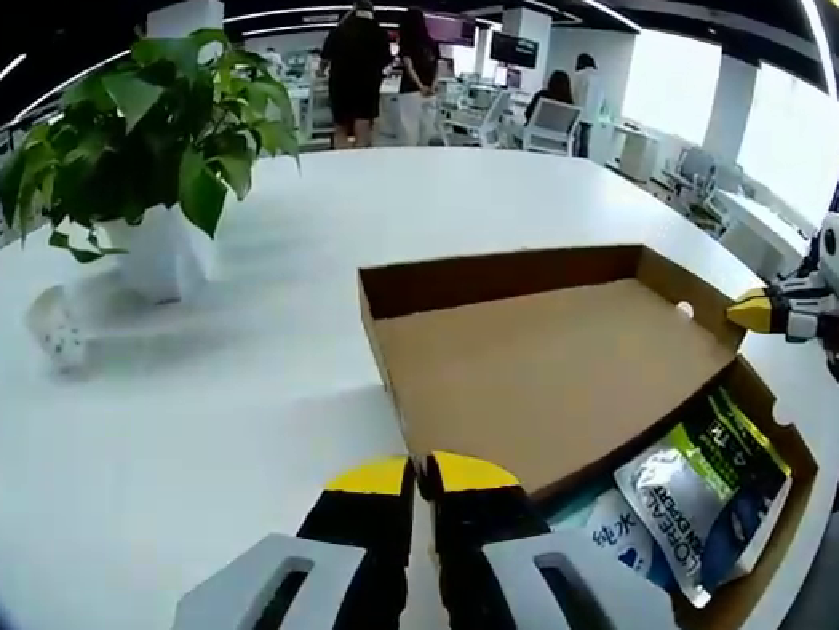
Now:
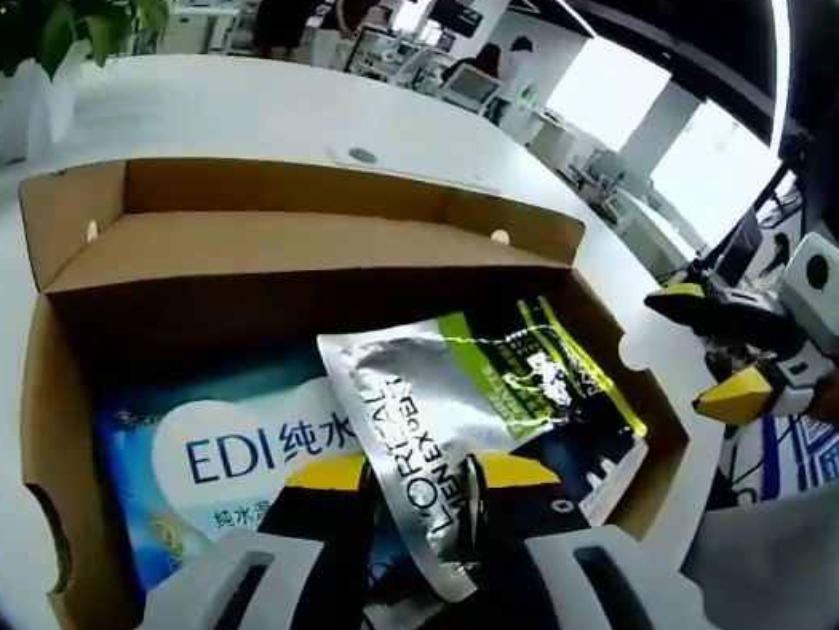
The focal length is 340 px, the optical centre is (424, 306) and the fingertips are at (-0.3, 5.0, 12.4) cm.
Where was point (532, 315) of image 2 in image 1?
[718, 405]
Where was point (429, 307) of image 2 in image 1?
[666, 426]
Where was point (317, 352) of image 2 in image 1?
[612, 478]
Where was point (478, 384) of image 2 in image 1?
[699, 472]
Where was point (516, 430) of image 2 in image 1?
[722, 498]
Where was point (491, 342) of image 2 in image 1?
[699, 438]
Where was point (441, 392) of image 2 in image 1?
[682, 485]
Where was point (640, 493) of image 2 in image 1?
[785, 519]
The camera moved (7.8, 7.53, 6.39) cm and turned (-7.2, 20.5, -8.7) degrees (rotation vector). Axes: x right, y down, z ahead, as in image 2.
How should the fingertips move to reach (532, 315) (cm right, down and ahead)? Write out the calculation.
In image 1: (718, 405)
Lens distortion: too large to triangulate
Depth by eye: about 20.9 cm
Right of the camera: about 6.9 cm
Down from the camera: about 0.6 cm
Offset = (right, down, depth) - fingertips = (6.9, 0.6, 20.9) - (-0.3, 5.0, 12.4) = (7.2, -4.4, 8.5) cm
Between the fingers? no
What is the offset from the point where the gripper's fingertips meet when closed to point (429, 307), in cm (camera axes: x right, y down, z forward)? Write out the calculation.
In image 1: (666, 426)
Lens distortion: too large to triangulate
Depth by eye: about 17.2 cm
Right of the camera = (x - centre x) * depth / focal length = (429 - 424) * 17.2 / 340 = 0.3 cm
Down from the camera = (y - centre y) * depth / focal length = (307 - 306) * 17.2 / 340 = 0.1 cm
Offset = (right, down, depth) - fingertips = (0.3, 0.1, 17.2) - (-0.3, 5.0, 12.4) = (0.6, -4.9, 4.8) cm
Between the fingers? no
